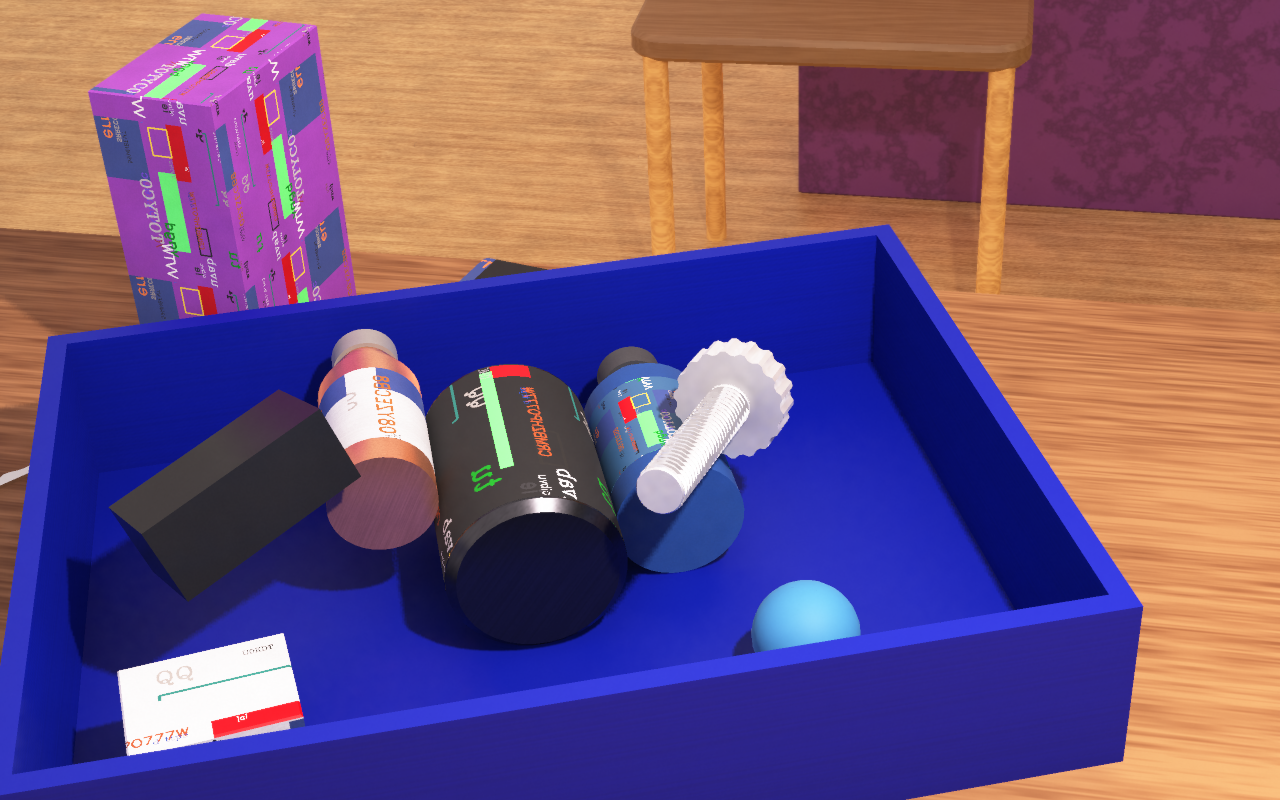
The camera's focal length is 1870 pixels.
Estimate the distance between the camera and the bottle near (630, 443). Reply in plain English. The bottle near (630, 443) sits about 79.7 centimeters away.
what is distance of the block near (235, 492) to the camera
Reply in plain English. Somewhere near 70.9 centimeters.
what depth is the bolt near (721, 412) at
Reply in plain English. Roughly 75.1 centimeters from the viewpoint.
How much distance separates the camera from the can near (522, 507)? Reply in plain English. The camera is 72.7 centimeters from the can near (522, 507).
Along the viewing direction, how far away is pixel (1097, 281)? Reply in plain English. Roughly 246.9 centimeters.
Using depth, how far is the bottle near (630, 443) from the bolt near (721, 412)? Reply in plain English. Best guess: 6.0 centimeters.
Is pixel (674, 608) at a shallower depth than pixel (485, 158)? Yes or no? yes
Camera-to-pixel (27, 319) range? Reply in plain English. It's about 102.1 centimeters away.
